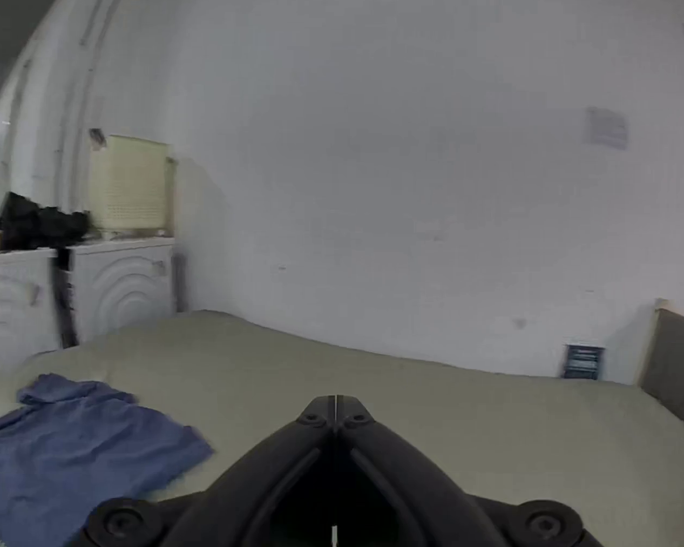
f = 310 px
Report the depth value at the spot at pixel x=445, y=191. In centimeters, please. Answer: 105.1 cm
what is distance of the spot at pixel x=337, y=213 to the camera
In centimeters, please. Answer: 119.5 cm
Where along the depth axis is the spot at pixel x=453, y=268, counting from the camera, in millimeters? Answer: 1076 mm
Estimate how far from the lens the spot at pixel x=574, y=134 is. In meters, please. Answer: 0.856 m
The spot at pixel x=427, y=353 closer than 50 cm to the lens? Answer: no
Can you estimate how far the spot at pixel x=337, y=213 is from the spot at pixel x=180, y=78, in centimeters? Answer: 128.6 cm
